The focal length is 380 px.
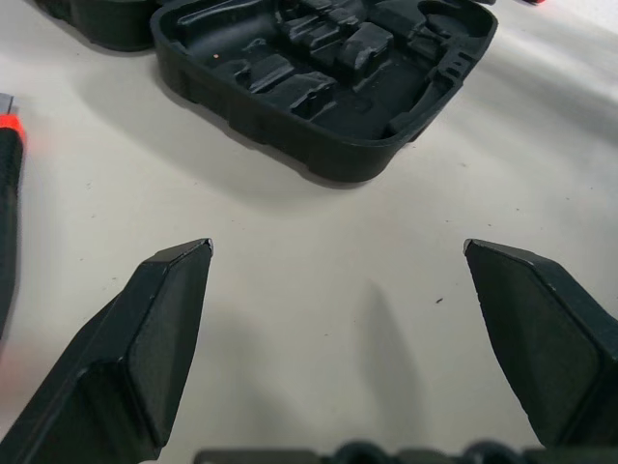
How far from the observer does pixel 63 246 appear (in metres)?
0.12

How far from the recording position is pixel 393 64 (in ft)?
0.77

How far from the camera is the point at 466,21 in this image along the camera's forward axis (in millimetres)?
279

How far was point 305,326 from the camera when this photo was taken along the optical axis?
125mm

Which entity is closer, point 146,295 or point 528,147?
point 146,295

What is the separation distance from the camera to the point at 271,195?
156 millimetres

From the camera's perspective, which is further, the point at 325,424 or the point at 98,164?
the point at 98,164

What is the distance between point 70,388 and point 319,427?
0.07m

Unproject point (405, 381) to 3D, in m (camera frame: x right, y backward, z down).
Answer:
(0.031, -0.121, 0.047)

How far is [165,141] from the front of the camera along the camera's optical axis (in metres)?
0.16

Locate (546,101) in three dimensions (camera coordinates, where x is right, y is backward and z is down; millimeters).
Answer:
(168, -264, -92)

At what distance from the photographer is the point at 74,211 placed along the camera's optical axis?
13.4 centimetres

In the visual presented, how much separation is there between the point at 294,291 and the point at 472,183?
0.374 feet

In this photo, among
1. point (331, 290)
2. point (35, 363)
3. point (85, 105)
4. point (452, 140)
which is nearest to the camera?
point (35, 363)

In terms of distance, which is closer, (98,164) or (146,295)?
(146,295)

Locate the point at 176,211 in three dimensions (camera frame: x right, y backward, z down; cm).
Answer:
(-4.9, -14.2, -0.8)

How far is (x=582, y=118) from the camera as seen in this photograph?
0.855ft

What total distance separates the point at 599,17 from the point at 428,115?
40.9cm

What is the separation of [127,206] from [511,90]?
0.26 m

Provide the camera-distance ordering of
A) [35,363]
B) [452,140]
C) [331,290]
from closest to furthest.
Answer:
[35,363] → [331,290] → [452,140]

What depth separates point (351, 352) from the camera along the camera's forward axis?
123mm

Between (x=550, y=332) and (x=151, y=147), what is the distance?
0.497ft
